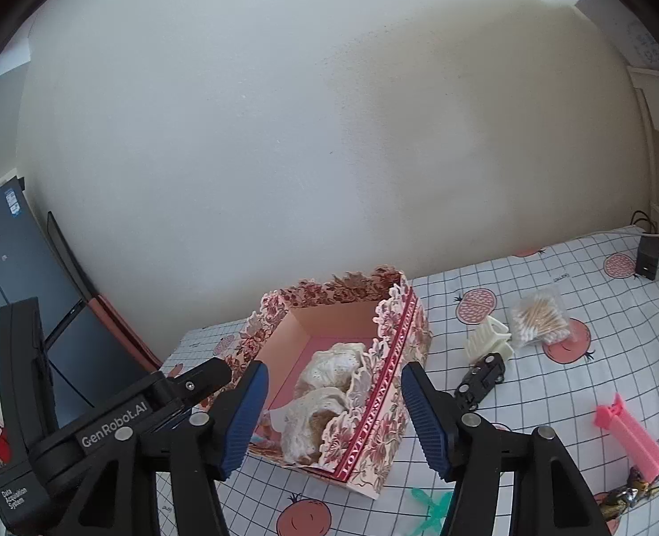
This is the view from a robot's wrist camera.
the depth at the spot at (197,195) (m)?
approx. 0.586 m
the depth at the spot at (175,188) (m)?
approx. 0.597 m
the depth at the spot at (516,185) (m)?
approx. 0.371 m
